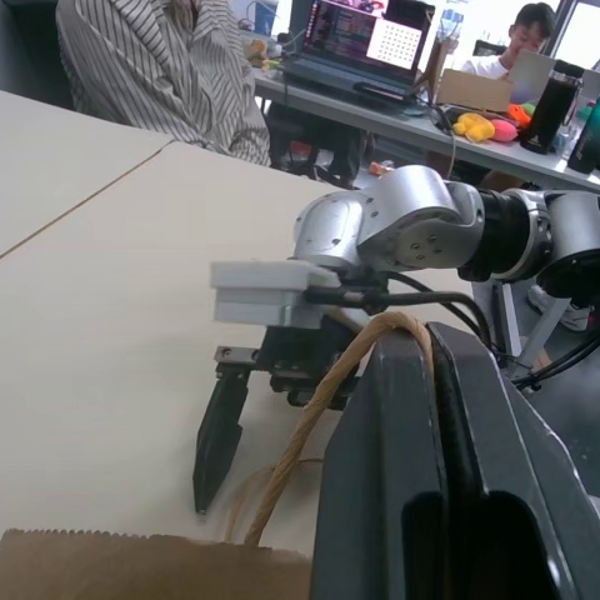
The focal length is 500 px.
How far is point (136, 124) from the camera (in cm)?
97.6
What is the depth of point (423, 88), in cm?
127.3
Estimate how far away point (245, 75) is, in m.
1.01
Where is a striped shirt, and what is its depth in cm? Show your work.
Location: (159, 65)
Edges: (70, 82), (253, 82)
Size in pixels = 253 − 70 = 183 px
True size ≈ 37.0 cm
Distance = focal length × true size / size in pixels = 500 × 37.0 / 183 = 101.1 cm
